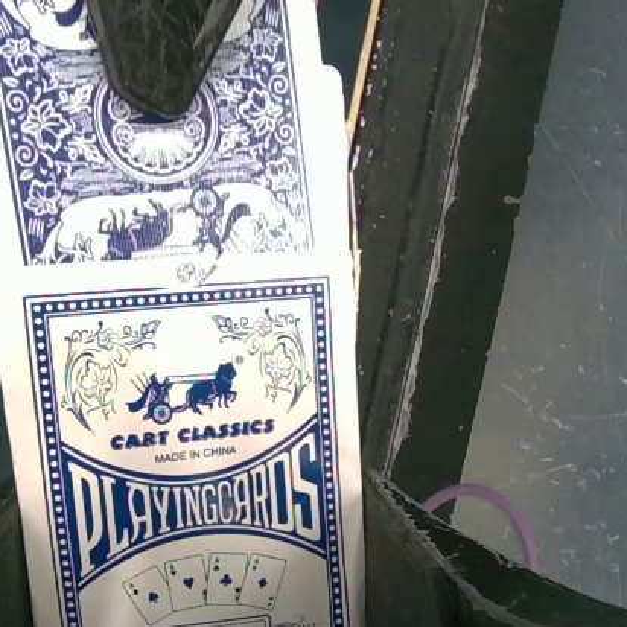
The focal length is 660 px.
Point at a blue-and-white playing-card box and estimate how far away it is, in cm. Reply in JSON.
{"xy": [178, 388], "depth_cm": 11.6}
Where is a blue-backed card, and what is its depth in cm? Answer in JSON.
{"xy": [114, 183], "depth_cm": 11.1}
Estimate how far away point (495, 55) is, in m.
0.398
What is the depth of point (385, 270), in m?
0.396
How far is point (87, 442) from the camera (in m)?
0.114
